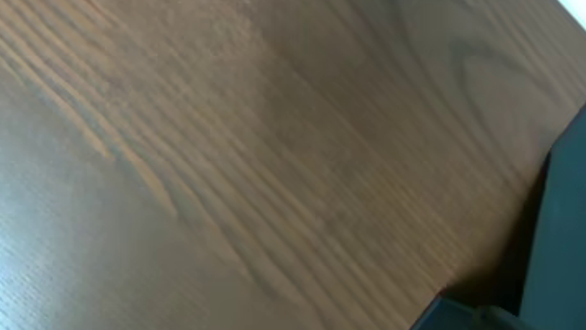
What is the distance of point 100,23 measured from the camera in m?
0.36

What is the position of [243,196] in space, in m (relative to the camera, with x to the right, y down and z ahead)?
(-0.038, 0.023, 0.399)

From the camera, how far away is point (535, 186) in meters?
0.49

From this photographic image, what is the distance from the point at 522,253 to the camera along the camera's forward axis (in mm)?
485

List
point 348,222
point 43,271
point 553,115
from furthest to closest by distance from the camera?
point 553,115
point 348,222
point 43,271

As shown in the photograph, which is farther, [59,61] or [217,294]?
[217,294]

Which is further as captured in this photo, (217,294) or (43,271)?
(217,294)

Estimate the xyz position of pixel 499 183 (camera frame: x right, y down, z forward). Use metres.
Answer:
(0.170, 0.014, 0.476)

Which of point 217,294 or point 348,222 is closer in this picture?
point 217,294

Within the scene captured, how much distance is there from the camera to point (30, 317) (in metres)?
0.35

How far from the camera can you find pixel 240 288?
1.310 ft

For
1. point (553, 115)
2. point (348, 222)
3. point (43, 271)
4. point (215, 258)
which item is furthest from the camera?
point (553, 115)

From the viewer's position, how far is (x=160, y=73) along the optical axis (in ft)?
1.23

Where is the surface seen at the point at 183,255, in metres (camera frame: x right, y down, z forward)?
(-0.081, 0.066, 0.384)

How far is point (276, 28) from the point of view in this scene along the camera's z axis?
1.329ft

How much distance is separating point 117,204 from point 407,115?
0.783 ft

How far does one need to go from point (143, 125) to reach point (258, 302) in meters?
0.16

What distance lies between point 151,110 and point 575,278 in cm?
34.3

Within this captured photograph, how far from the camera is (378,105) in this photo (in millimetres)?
436

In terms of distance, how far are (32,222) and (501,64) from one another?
1.297 ft

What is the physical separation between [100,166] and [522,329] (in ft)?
1.06

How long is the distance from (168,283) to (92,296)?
0.176 feet

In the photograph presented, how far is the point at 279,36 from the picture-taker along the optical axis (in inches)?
15.99
